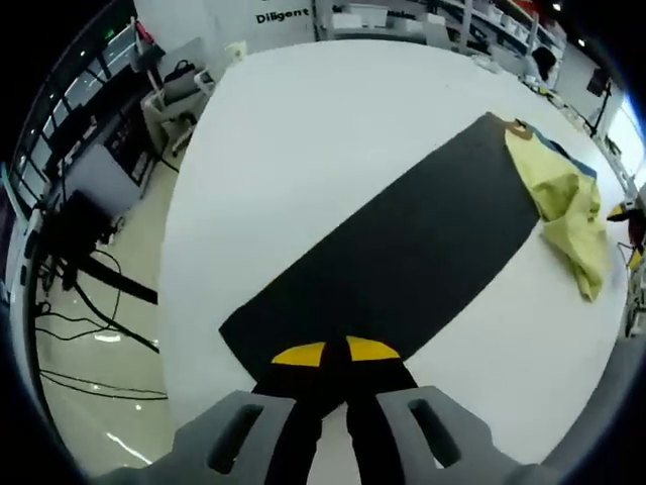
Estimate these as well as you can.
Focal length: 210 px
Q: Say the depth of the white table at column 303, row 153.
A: 8.2 inches.
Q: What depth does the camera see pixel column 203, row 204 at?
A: 7.4 inches.
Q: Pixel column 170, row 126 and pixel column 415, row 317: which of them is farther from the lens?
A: Pixel column 170, row 126.
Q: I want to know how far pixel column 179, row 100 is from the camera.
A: 45.6 inches.
